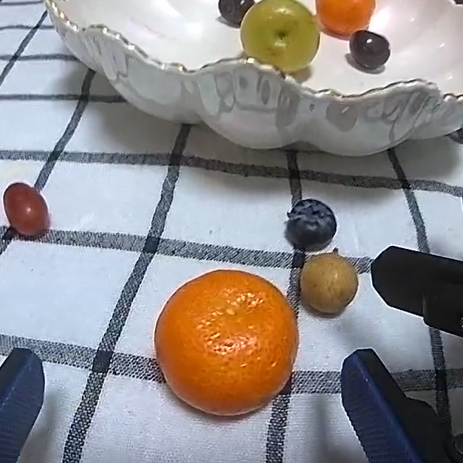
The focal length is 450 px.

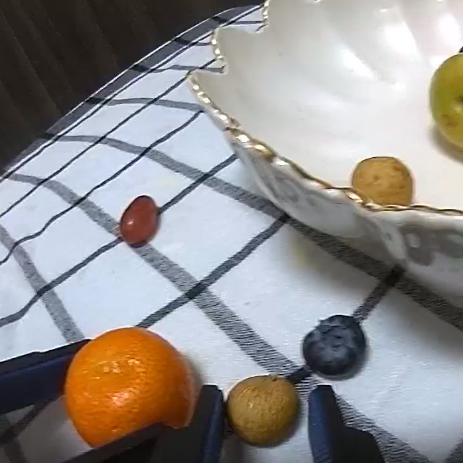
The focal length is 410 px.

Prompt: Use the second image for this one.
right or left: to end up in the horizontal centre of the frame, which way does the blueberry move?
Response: Left

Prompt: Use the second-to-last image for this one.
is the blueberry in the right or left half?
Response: Right

